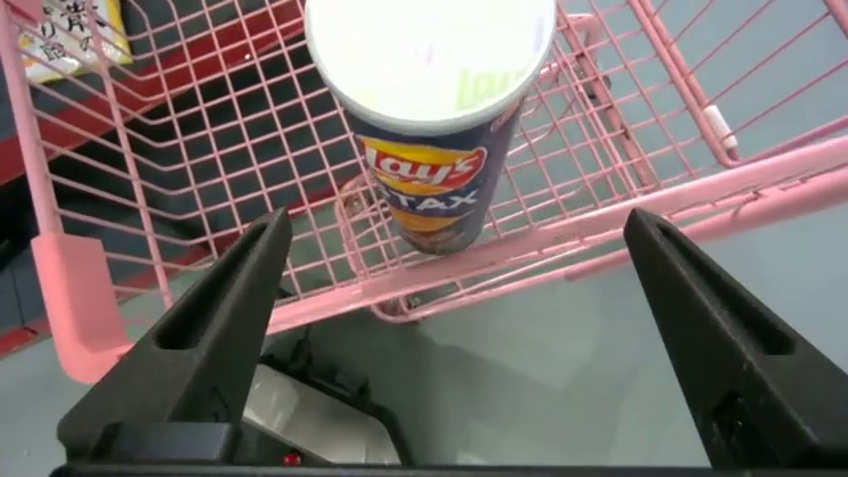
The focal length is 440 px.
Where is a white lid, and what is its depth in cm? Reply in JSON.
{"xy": [428, 64], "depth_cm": 11.7}
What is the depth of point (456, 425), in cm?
82.5
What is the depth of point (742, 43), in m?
0.867
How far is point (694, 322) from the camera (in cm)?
9.2
